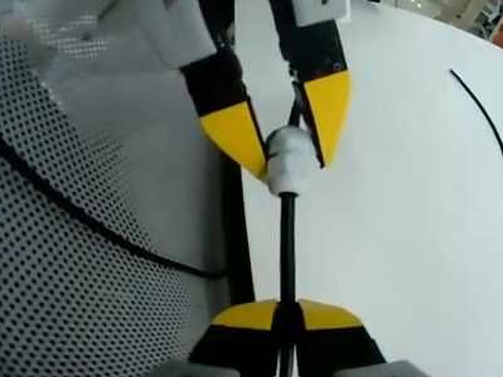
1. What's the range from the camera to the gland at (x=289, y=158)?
I'd estimate 4 in.
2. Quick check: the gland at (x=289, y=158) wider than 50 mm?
no
